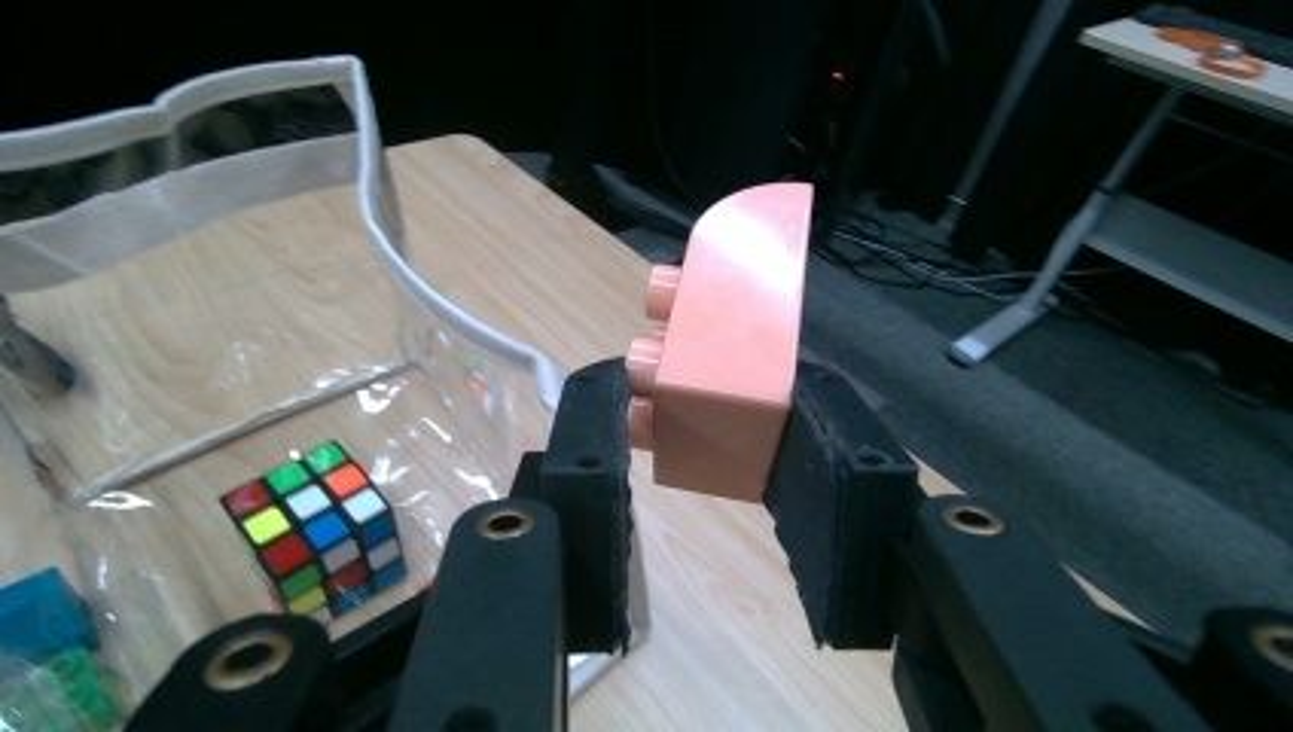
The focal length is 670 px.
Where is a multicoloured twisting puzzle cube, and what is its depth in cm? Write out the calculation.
Pixel: (312, 513)
Edges: (280, 464), (363, 599)
Span in pixels = sqrt((363 - 280)^2 + (599 - 464)^2) = 158 px
Actual span ≈ 7.6 cm
Depth = focal length * actual span / span in pixels = 670 * 7.6 / 158 = 32.2 cm
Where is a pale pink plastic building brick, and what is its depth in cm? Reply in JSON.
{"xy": [712, 370], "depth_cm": 9.3}
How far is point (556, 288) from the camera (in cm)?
53.9
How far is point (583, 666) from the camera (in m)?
0.316
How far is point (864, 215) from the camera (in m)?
2.118
